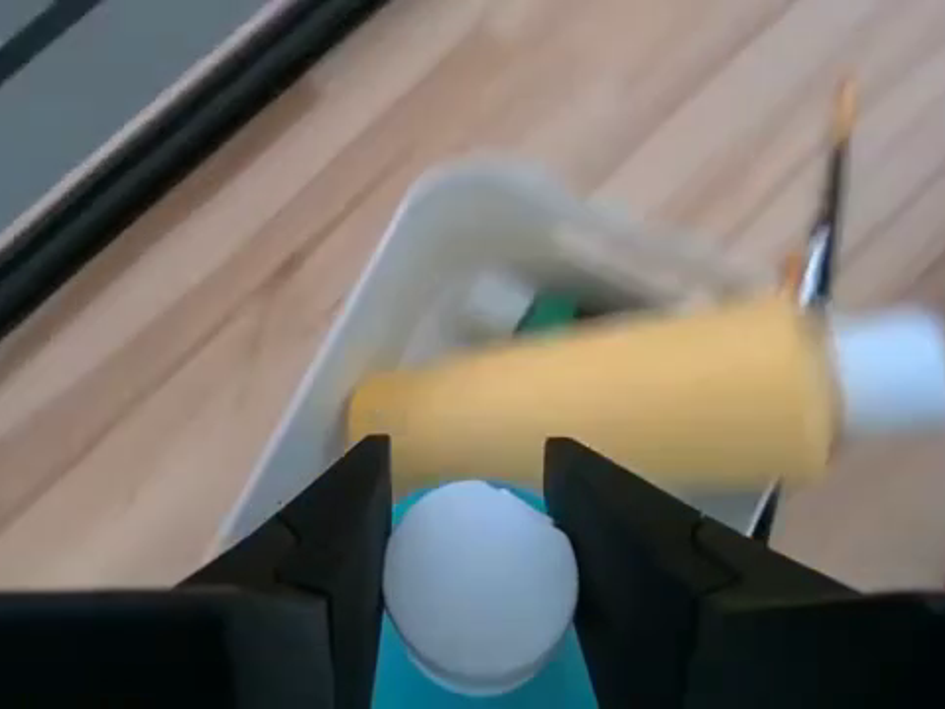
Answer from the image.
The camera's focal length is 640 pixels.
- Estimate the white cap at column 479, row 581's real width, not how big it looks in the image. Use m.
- 0.027 metres
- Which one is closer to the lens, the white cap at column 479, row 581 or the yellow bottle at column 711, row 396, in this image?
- The white cap
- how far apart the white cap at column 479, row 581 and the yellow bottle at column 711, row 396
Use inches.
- 4.0 inches
